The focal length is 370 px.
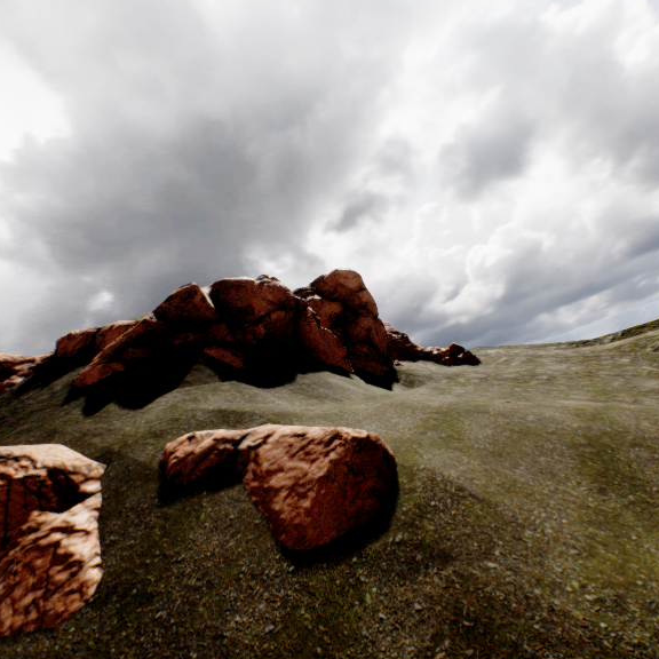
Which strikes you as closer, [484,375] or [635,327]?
[484,375]

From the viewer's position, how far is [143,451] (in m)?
8.65

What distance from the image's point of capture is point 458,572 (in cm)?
486

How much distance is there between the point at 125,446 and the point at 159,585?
4.30 metres

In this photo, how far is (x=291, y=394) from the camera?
12.7 metres

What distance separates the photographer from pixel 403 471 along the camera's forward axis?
669cm

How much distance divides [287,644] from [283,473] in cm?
259

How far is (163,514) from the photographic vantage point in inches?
268

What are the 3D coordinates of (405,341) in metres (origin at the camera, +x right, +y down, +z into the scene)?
(6.07, 0.98, 29.44)

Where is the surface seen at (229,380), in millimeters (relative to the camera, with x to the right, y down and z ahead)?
(-3444, 1755, 12556)

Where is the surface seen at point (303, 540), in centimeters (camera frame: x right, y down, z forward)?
(-39, 318, 558)

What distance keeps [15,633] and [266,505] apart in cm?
393

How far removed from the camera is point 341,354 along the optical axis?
61.0 ft

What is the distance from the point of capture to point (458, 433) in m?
9.07

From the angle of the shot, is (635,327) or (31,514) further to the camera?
(635,327)

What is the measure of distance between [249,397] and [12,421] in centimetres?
886

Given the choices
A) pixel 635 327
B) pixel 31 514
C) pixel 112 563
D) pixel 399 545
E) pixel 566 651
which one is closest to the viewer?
pixel 566 651

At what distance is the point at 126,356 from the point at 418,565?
13.1m

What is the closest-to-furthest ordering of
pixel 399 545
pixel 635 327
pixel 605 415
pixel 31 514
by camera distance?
pixel 399 545 → pixel 31 514 → pixel 605 415 → pixel 635 327

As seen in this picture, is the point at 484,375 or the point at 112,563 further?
the point at 484,375

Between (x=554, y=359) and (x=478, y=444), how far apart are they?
19.7 metres

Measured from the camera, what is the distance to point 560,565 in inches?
200

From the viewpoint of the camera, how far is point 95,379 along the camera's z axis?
13.4 meters
